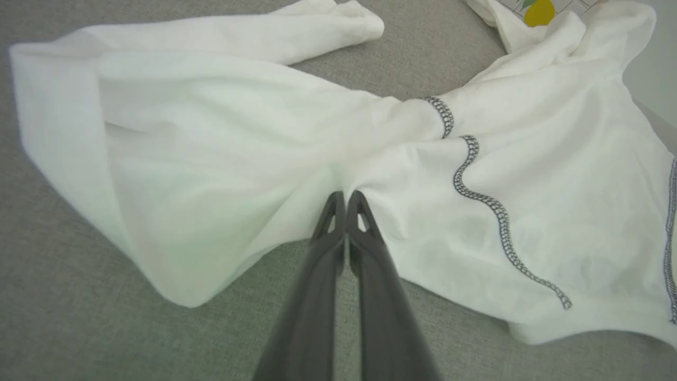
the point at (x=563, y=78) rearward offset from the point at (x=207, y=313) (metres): 0.094
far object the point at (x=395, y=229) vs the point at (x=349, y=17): point at (x=349, y=17)
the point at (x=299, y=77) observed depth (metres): 0.152
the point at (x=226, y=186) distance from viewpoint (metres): 0.129
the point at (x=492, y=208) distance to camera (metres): 0.156
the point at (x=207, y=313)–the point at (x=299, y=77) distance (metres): 0.130
